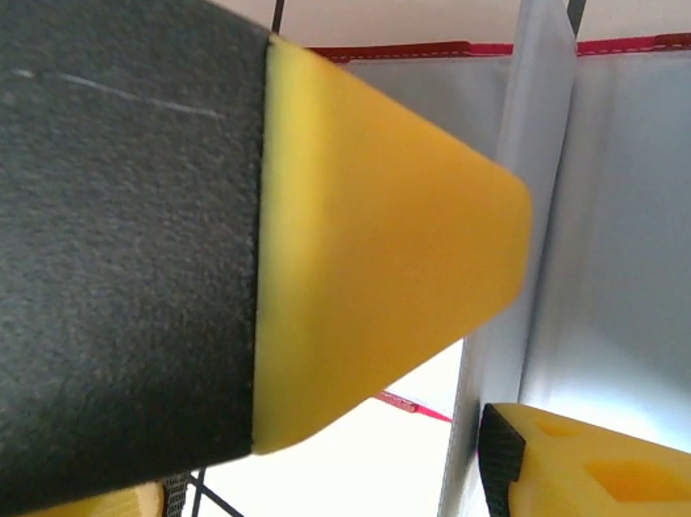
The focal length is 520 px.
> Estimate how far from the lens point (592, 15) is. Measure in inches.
Close to 5.0 in.
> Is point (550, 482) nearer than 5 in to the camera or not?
yep
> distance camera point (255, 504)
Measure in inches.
Its depth is about 7.8 in.
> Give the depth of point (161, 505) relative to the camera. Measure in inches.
3.1 in or so.
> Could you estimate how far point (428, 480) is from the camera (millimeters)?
Roughly 157 mm from the viewpoint.
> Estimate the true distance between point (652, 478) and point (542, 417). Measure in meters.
Close to 0.016 m.
